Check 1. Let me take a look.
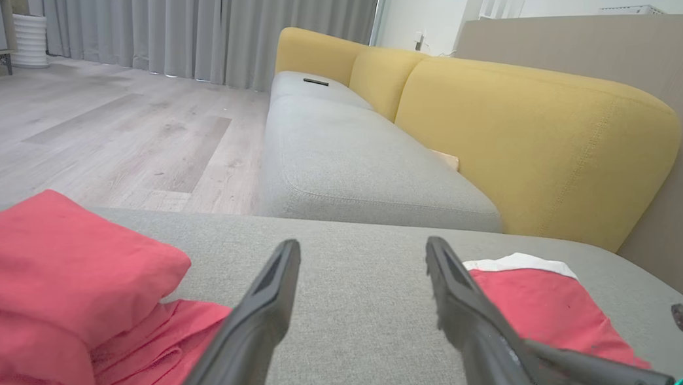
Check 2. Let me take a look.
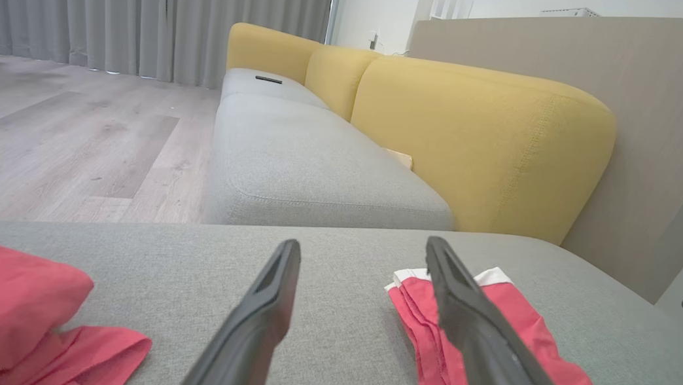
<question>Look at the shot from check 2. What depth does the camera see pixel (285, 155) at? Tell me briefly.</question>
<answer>Pixel (285, 155) lies at roughly 0.759 m from the camera.</answer>
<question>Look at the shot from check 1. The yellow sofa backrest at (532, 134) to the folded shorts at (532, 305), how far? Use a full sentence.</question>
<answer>The estimated distance from the folded shorts at (532, 305) to the yellow sofa backrest at (532, 134) is 0.649 m.</answer>
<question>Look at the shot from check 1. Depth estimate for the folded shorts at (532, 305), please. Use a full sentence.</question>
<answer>The camera sees the folded shorts at (532, 305) at a depth of 0.263 m.</answer>
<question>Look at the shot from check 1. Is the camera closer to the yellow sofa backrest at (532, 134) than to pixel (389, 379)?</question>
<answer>no</answer>
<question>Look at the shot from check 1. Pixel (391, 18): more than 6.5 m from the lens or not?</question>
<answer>no</answer>
